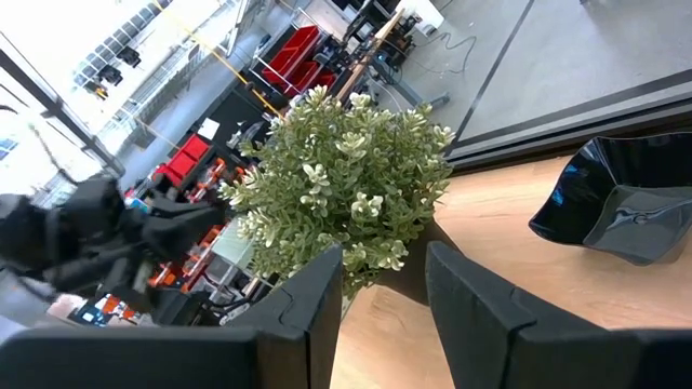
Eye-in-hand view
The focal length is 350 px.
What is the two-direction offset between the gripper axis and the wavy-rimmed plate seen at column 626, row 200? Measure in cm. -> 19.0 right, then 3.5 down
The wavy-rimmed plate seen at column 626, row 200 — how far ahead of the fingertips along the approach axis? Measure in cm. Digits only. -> 13.7
